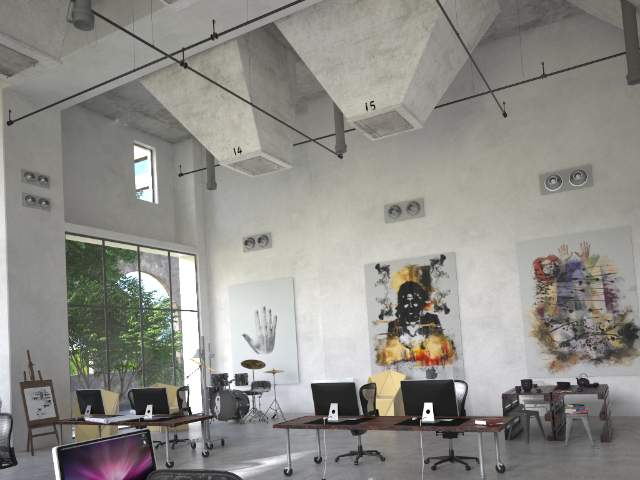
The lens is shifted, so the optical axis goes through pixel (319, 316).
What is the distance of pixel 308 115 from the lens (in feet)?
49.4

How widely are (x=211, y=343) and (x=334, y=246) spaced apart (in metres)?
5.27

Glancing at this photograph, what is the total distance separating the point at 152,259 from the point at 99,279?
385 inches

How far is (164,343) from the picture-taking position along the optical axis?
35.2 meters

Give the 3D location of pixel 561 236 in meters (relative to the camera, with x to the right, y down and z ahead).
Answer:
(5.20, -1.72, 11.82)

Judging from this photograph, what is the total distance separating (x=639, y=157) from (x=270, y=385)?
987 centimetres

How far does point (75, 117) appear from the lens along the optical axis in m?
14.4

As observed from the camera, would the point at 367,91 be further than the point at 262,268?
No

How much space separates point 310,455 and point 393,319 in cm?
543

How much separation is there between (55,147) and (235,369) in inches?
300

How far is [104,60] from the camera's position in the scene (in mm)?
11058

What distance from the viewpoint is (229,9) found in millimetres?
9673

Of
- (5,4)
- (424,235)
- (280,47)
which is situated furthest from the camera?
(424,235)

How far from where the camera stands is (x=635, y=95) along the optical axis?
11205 millimetres

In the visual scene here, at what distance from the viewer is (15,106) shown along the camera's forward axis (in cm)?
1213

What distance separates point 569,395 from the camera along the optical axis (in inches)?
460

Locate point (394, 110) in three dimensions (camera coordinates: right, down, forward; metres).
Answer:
(1.33, -3.68, 9.84)

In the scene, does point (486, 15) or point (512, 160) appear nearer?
point (486, 15)

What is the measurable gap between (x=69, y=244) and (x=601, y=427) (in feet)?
96.0

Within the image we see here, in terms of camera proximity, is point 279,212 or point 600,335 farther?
point 279,212

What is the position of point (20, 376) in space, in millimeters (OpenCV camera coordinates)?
(-6383, 1282, 11693)

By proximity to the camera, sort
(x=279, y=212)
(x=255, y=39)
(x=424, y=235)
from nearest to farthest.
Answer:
(x=255, y=39), (x=424, y=235), (x=279, y=212)

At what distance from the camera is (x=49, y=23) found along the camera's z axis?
7.31 m
